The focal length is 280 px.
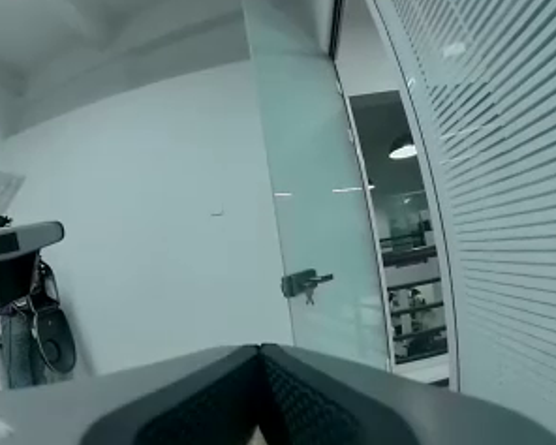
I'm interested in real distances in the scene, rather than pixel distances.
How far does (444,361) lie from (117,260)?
2456 mm

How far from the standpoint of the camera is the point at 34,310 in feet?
4.664

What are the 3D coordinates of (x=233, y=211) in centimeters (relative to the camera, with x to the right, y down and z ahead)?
(-28.0, -7.1, 178.4)

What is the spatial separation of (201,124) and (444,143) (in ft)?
5.247

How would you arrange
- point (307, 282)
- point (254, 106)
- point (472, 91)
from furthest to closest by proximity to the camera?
point (254, 106), point (307, 282), point (472, 91)

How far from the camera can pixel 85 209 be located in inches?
74.66

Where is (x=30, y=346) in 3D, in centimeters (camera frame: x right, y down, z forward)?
(-156.3, 82.2, 137.5)

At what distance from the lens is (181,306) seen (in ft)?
5.771

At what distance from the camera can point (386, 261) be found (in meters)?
1.831

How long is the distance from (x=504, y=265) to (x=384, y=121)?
8.525 feet

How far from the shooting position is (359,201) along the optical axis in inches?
63.06

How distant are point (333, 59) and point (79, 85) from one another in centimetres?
222.4

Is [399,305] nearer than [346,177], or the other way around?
[346,177]

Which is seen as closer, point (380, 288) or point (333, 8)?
point (333, 8)

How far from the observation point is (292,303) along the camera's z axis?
91.7 centimetres

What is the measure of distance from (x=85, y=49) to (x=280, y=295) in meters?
2.854

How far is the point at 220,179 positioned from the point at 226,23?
1376 mm

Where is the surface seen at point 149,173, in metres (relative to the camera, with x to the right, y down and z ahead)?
(-0.908, -0.341, 1.865)

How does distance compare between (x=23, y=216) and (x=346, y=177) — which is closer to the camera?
(x=346, y=177)

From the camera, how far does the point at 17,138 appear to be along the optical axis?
207.0 centimetres

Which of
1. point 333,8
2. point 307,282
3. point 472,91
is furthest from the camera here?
point 333,8

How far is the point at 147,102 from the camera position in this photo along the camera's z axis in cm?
192.4

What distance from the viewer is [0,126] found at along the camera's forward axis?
2012mm
